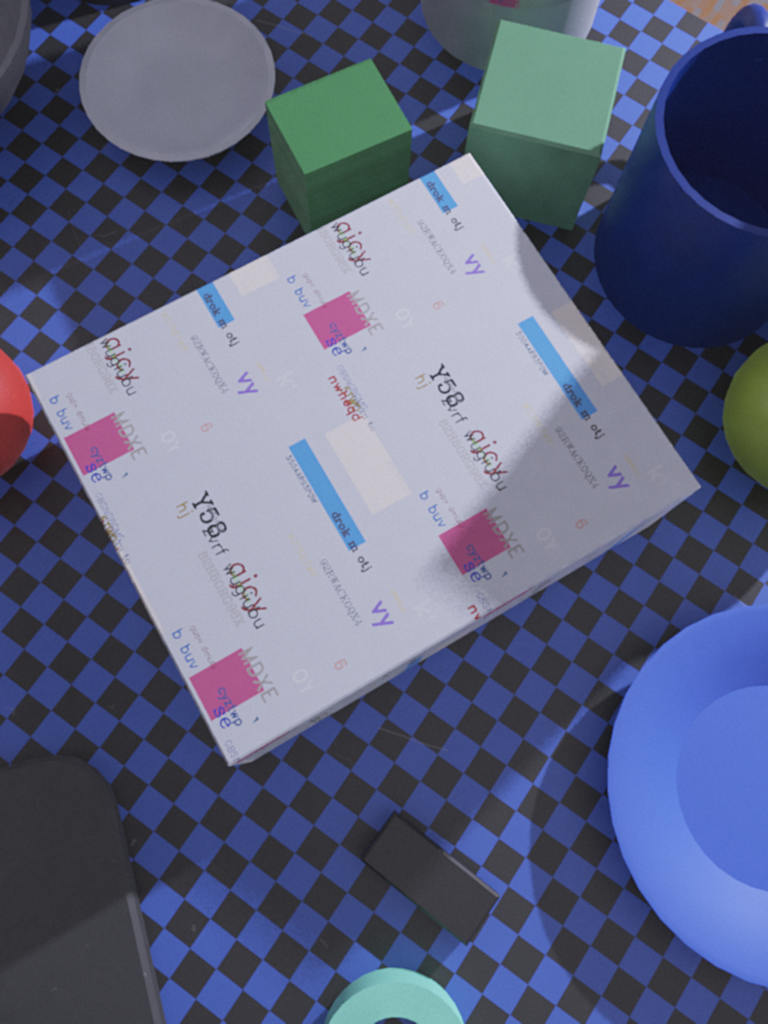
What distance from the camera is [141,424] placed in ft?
1.040

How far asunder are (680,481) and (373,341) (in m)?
0.123

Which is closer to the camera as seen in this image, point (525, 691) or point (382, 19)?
point (525, 691)

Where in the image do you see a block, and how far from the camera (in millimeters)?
(430,877), 328 millimeters

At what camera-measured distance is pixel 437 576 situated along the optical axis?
0.305m

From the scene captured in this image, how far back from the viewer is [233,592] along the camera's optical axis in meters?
0.302

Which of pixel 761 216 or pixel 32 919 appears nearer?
pixel 32 919

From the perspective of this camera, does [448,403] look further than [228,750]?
Yes

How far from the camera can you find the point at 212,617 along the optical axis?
11.82 inches

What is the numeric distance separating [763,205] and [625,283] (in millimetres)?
89

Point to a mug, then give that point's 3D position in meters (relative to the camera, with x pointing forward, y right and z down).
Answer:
(673, 232), at (0.334, 0.110, -0.106)

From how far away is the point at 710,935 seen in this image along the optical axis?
0.321m

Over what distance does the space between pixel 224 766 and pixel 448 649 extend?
0.101 metres

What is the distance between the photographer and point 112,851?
329 mm

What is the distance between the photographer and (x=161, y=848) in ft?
1.113

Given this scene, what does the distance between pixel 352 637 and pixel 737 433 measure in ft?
0.581

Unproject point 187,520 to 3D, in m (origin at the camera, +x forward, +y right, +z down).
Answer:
(0.308, -0.069, 0.003)

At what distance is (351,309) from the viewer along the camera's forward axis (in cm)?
33.0

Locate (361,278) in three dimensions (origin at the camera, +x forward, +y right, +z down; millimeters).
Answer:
(333, -9, -89)
